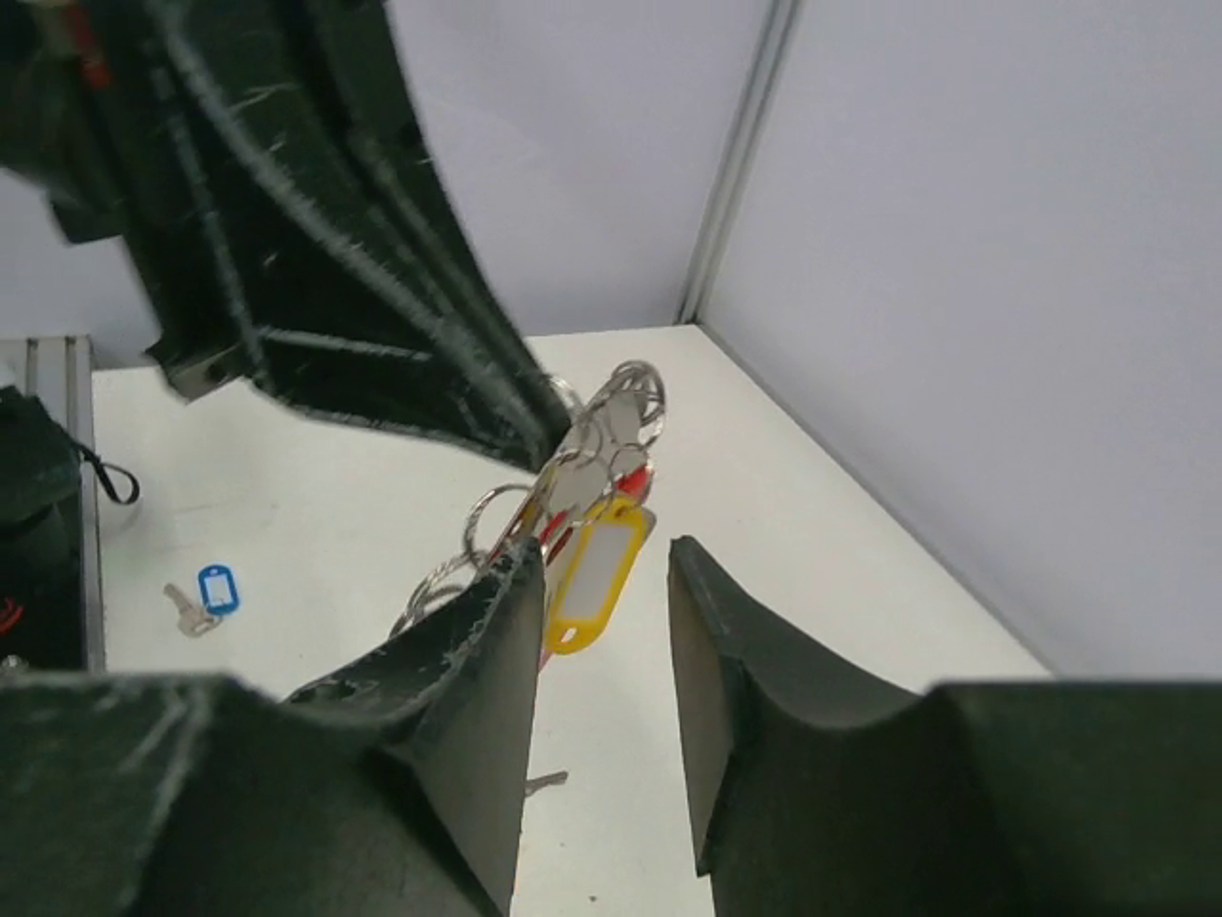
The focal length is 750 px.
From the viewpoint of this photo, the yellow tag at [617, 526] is 186 mm away.
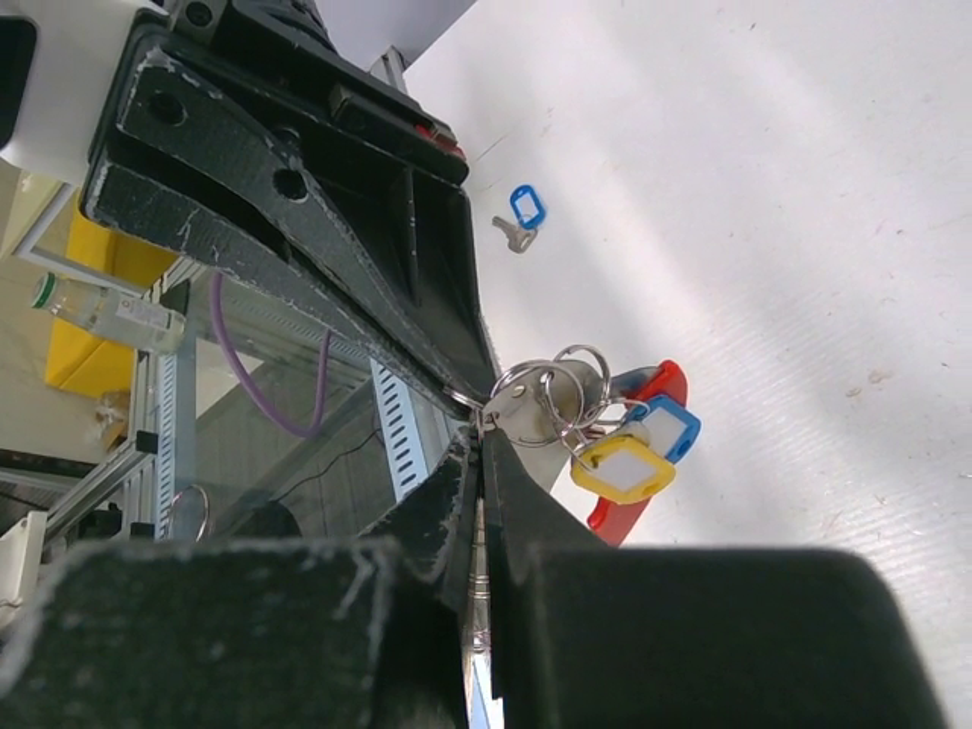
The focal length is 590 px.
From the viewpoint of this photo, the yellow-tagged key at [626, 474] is 160 mm away.
